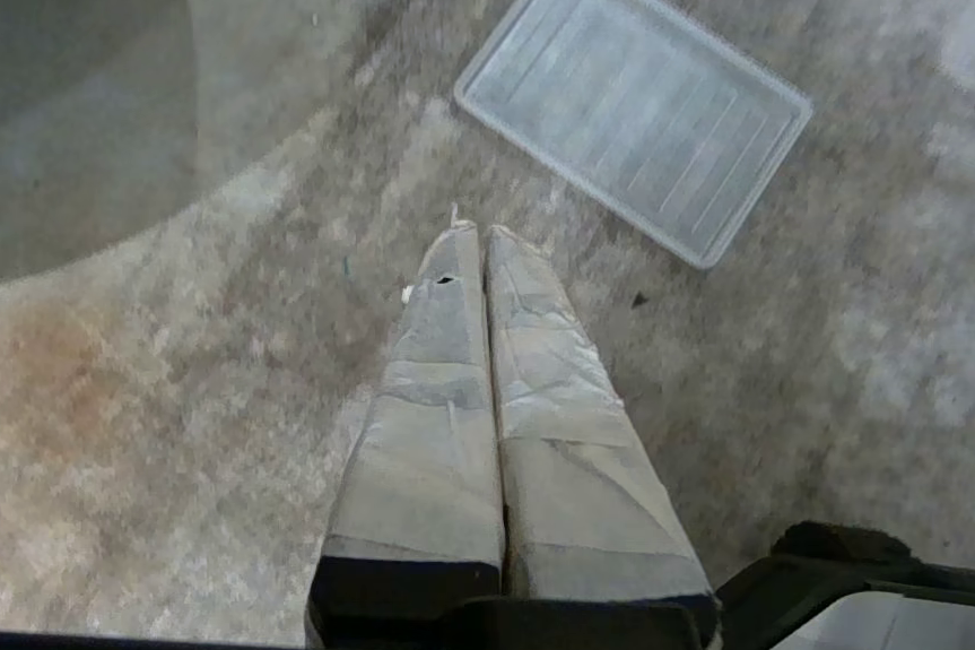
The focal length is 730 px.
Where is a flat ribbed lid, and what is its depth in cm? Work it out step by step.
Position in the image: (637, 102)
Edge pixels: (504, 15), (764, 190)
Apparent span = sqrt((764 - 504)^2 + (190 - 15)^2) = 313 px
Physical span ≈ 27.4 cm
Distance = focal length * physical span / apparent span = 730 * 27.4 / 313 = 63.9 cm
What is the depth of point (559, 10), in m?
0.649
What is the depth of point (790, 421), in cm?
61.3
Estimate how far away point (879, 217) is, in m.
0.635
